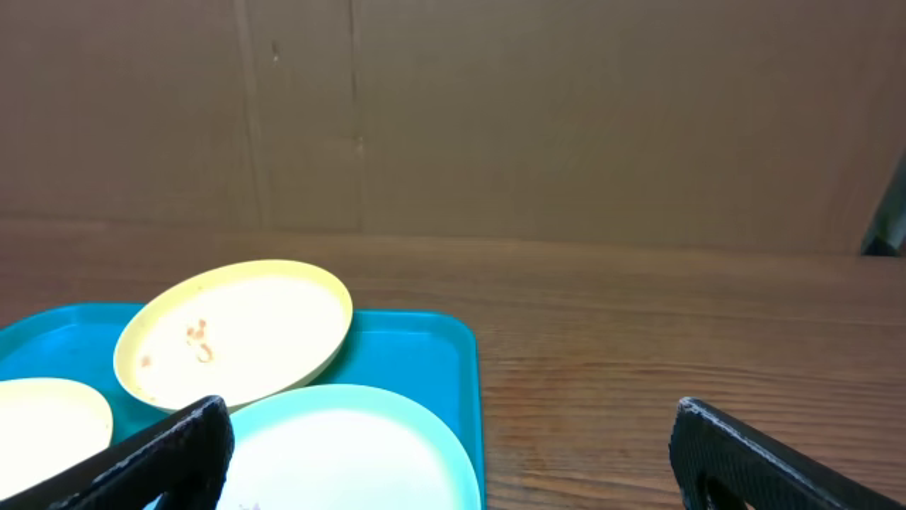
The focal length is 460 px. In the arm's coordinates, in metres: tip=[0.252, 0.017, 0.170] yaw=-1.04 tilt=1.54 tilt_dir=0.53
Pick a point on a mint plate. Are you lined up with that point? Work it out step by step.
Mint plate: at (340, 446)
Going straight down, the gripper lands: below the picture
Offset right in the picture ≈ -0.071 m
Offset up in the picture ≈ 0.145 m
Picture right, in the arm's axes = (cos(yaw), sin(yaw)) = (cos(-1.04), sin(-1.04)) = (0.506, -0.862)
Picture up, in the arm's axes = (-sin(yaw), cos(yaw)) = (0.862, 0.506)
Move = offset right × picture right + offset up × picture up = -0.071 × (0.506, -0.862) + 0.145 × (0.862, 0.506) = (0.089, 0.135) m
New position = tip + move = (0.252, 0.017) + (0.089, 0.135) = (0.341, 0.152) m
Length of the move = √(0.089² + 0.135²) = 0.162 m
Lined up (within 0.02 m)? 0.162 ≥ 0.02, so no
